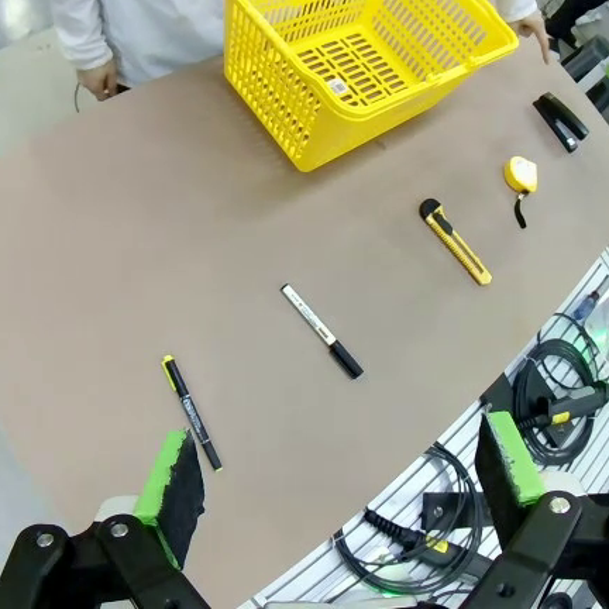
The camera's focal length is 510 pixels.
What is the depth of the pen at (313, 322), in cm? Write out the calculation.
Physical span: about 13.7 cm
Endpoints: (282, 286), (358, 375)
Apparent span = sqrt((358 - 282)^2 + (375 - 286)^2) = 117 px
Depth = focal length * physical span / apparent span = 510 * 13.7 / 117 = 59.7 cm
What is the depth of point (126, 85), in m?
0.849
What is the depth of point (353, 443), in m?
0.565
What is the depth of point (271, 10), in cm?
61.8
